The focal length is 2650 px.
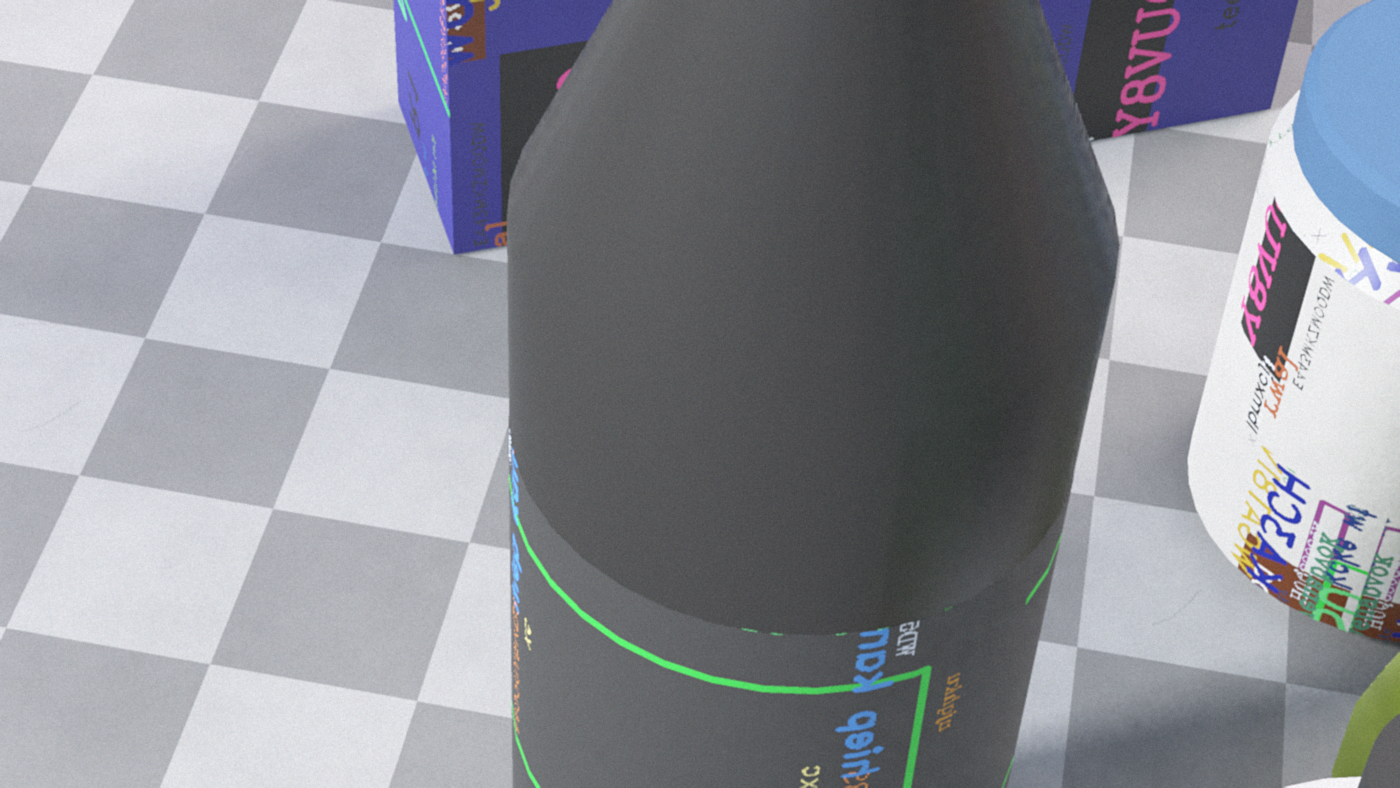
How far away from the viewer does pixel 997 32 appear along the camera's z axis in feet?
0.961

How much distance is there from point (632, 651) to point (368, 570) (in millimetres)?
196

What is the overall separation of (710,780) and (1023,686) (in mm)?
49

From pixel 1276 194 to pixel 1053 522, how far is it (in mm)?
161

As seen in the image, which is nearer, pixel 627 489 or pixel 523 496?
pixel 627 489

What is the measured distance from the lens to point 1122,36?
60.7 centimetres

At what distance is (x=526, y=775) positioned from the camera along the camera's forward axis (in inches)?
15.33

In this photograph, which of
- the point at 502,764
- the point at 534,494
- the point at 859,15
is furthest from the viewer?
the point at 502,764

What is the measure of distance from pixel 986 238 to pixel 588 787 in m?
0.111

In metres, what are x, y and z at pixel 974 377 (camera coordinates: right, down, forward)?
(0.032, -0.002, 0.305)

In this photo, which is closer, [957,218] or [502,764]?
[957,218]

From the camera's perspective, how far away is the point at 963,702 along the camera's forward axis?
1.152 ft

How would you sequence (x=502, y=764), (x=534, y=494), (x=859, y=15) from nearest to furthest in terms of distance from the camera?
(x=859, y=15)
(x=534, y=494)
(x=502, y=764)

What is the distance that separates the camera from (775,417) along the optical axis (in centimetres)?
30.2

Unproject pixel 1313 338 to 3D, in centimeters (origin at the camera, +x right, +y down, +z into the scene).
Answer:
(11.2, -1.0, 48.2)

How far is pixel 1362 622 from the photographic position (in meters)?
0.517

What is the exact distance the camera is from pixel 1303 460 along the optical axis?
1.638 feet

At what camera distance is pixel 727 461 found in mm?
308

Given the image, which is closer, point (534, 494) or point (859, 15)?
point (859, 15)

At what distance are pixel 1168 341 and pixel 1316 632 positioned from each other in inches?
3.30

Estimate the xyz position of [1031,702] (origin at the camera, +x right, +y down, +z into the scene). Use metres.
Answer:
(0.064, 0.060, 0.512)

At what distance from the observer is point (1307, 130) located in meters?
0.474

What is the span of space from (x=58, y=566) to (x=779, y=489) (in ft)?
0.840
